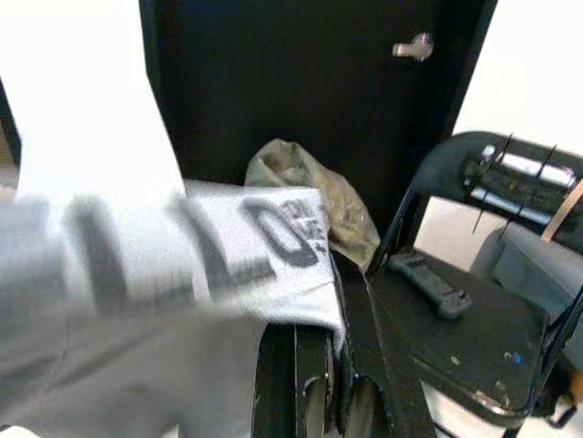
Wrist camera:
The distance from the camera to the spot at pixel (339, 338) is 7.0 cm.
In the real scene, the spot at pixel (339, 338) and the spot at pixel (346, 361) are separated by 0.5 cm, point to point.
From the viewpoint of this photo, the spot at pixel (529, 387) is 69.3 cm away.
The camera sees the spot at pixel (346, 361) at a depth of 6.7 cm.
